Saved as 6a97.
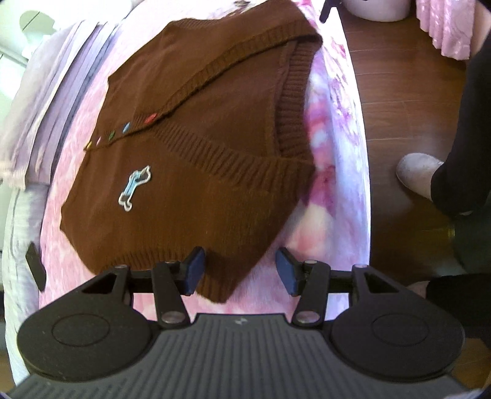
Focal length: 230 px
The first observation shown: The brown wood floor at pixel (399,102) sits 58.3 cm from the camera.
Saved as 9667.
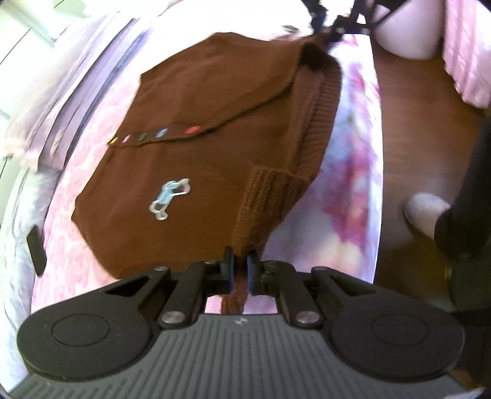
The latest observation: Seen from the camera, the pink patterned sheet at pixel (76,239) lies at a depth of 38.4 cm.
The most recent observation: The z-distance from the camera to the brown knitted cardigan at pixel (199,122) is 28.2 cm.
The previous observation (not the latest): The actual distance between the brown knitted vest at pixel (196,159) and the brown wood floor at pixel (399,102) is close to 74.9 cm.
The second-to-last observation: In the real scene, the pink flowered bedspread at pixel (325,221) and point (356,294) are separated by 7.6 cm, point to point.
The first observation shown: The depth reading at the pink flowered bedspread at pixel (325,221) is 14.3 cm.
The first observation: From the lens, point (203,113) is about 21.8 cm away.
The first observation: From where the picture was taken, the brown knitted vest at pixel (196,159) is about 20.4 cm away.
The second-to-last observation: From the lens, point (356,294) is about 7.1 cm away.
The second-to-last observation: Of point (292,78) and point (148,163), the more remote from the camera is point (148,163).
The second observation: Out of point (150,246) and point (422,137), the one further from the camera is point (422,137).
